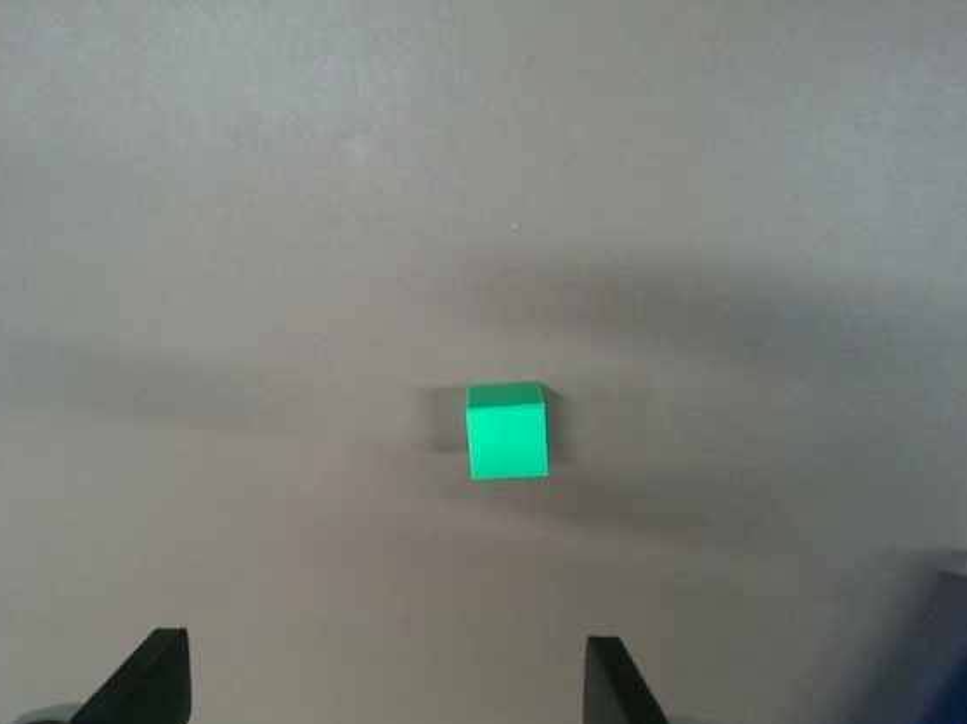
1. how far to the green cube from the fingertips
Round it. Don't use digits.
six inches
